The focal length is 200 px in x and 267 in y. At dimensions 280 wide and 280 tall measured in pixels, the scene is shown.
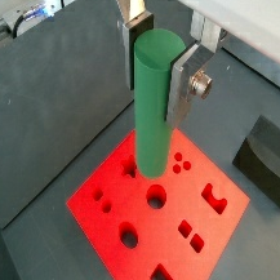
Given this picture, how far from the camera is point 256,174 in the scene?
397 millimetres

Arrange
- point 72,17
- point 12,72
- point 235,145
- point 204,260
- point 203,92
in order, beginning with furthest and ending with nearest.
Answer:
point 235,145 > point 72,17 > point 12,72 > point 204,260 > point 203,92

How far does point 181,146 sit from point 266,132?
0.20 m

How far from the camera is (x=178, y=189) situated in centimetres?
36.0

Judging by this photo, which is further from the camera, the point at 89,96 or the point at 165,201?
the point at 89,96

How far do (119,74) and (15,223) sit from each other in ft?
1.04

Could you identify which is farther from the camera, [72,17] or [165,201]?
[72,17]

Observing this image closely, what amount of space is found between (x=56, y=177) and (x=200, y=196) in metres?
0.29

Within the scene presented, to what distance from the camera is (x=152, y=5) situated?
19.27 inches

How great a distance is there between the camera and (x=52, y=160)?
1.365ft

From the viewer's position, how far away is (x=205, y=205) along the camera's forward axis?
0.35 m

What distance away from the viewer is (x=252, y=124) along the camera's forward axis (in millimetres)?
475

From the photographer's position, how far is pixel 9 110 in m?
0.36

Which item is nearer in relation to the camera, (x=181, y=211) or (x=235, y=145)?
(x=181, y=211)

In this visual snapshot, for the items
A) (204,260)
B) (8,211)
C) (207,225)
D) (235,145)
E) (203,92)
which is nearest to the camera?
(203,92)

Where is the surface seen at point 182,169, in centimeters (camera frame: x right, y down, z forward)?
(7.9, 4.1, 37.6)

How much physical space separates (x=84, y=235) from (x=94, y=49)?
0.29 m

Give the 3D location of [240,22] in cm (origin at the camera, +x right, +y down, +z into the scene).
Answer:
(3.4, -2.9, 6.6)

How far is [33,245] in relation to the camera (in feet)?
1.23

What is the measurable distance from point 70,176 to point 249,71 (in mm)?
508

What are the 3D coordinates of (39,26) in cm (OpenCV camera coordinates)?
(-18.8, -16.0, 37.7)

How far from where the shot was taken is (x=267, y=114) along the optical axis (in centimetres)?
48.8

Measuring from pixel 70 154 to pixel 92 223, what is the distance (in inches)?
5.73
